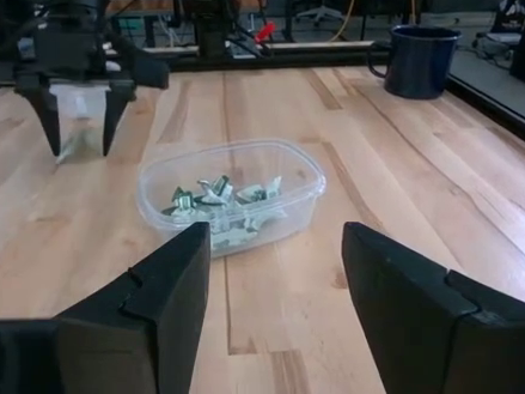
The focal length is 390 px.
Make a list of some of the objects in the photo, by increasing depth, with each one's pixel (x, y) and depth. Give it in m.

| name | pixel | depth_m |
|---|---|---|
| clear plastic container | [304, 181] | 0.340 |
| dark blue mug | [420, 60] | 0.552 |

